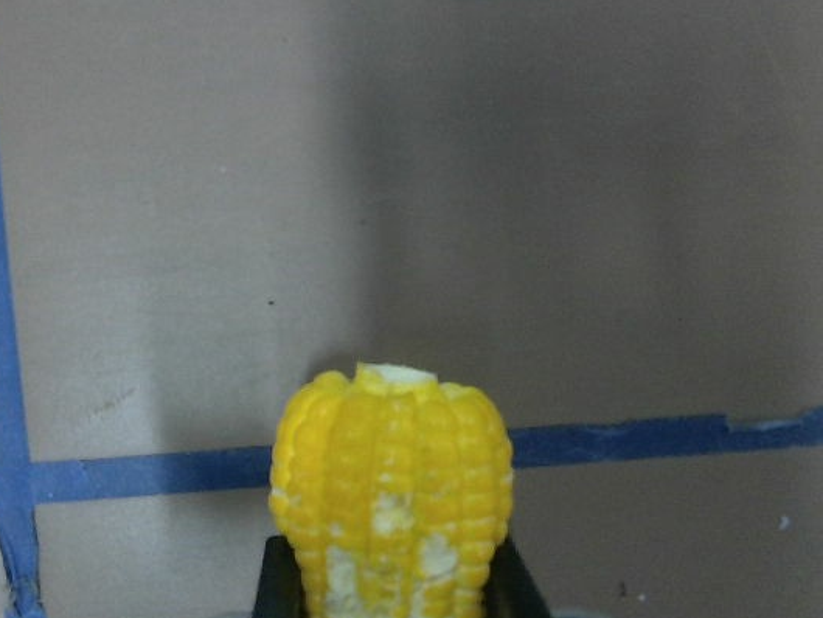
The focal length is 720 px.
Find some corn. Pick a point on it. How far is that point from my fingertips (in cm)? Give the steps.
Where the fingertips would meet: at (386, 579), depth: about 16.0 cm
Corn: at (393, 458), depth: about 13.5 cm
Forward = object depth - fingertip depth = 13.5 - 16.0 = -2.5 cm
Right of the fingertips: about -0.1 cm
Down from the fingertips: about -3.2 cm
Distance = sqrt(forward^2 + right^2 + down^2) = sqrt((-2.5)^2 + (-0.1)^2 + (-3.2)^2) = 4.1 cm
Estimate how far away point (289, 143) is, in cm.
17.3
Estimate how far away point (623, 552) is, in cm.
18.1
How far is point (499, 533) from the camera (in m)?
0.14
